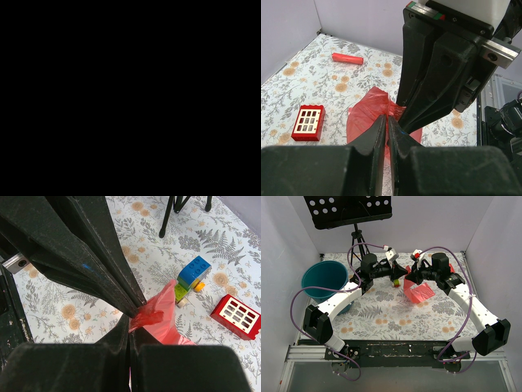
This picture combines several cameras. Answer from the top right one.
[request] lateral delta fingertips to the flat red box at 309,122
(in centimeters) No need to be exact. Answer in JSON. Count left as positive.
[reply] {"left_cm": 21}
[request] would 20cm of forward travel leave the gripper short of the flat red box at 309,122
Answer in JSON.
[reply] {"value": false}
